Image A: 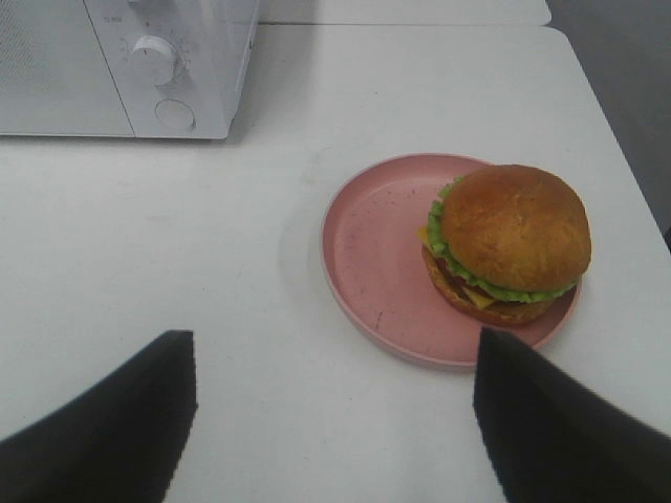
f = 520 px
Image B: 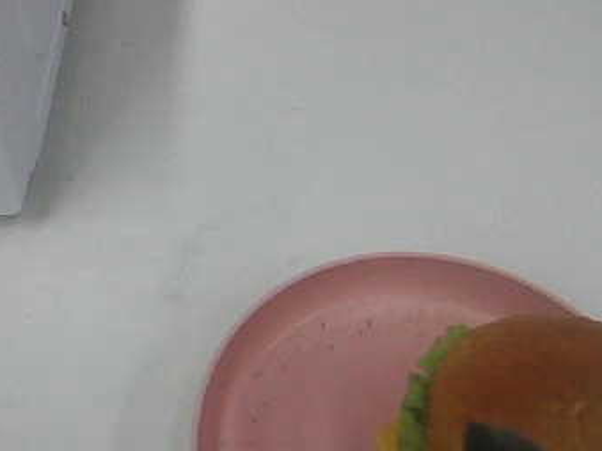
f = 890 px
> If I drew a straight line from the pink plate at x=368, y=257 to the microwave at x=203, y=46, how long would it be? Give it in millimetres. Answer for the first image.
226 mm
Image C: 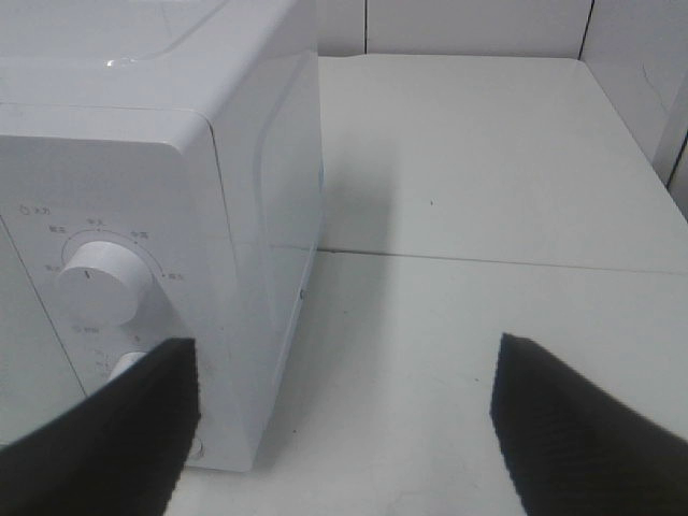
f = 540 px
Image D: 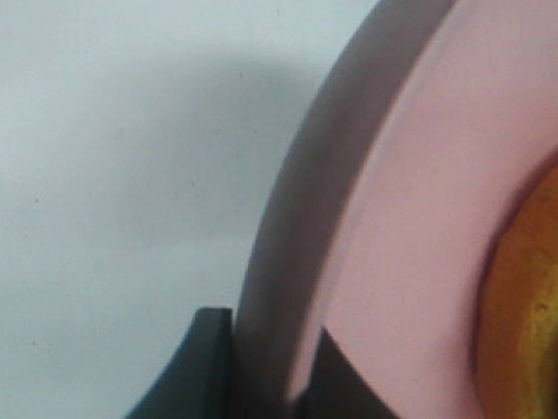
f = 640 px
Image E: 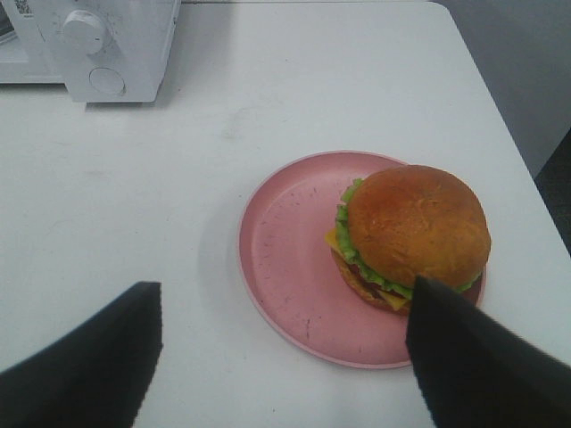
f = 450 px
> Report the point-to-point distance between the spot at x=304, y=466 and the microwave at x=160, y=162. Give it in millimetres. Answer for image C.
250 mm
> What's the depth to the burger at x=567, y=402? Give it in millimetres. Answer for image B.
314 mm
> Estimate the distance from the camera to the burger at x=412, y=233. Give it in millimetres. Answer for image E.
308 mm
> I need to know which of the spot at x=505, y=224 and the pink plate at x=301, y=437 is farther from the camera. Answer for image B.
The spot at x=505, y=224
